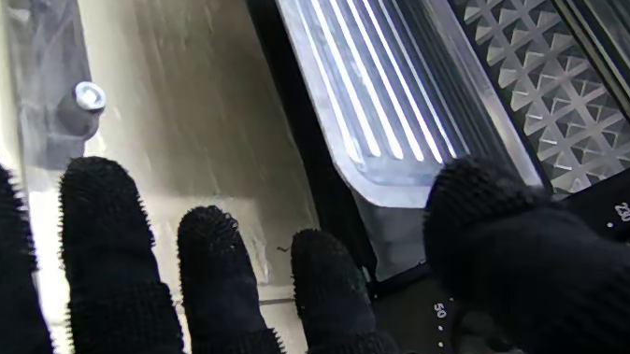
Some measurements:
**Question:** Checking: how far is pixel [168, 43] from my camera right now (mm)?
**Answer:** Roughly 260 mm from the viewpoint.

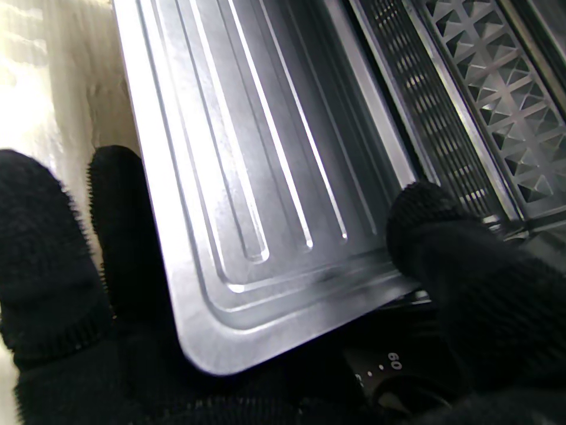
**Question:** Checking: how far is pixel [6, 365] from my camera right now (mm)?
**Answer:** Roughly 104 mm from the viewpoint.

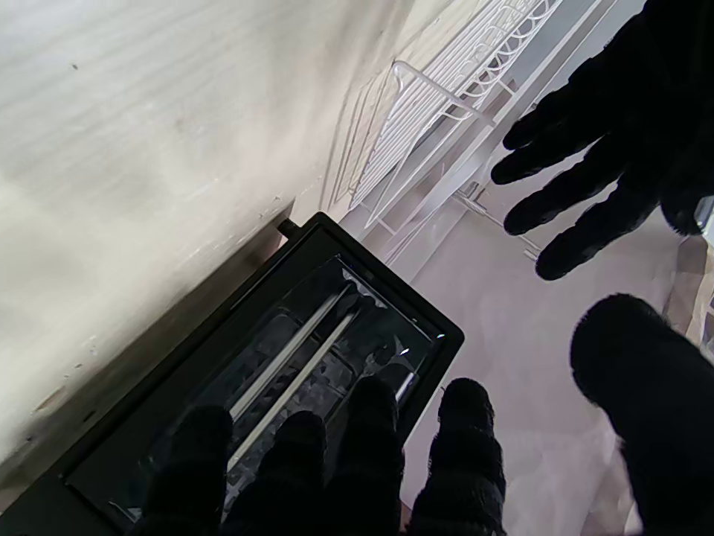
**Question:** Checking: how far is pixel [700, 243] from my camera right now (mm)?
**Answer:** Roughly 920 mm from the viewpoint.

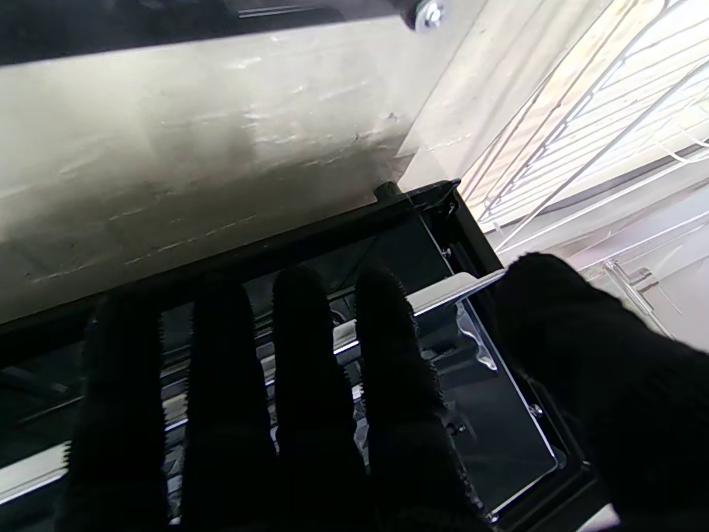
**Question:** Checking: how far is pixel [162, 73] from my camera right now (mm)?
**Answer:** Roughly 119 mm from the viewpoint.

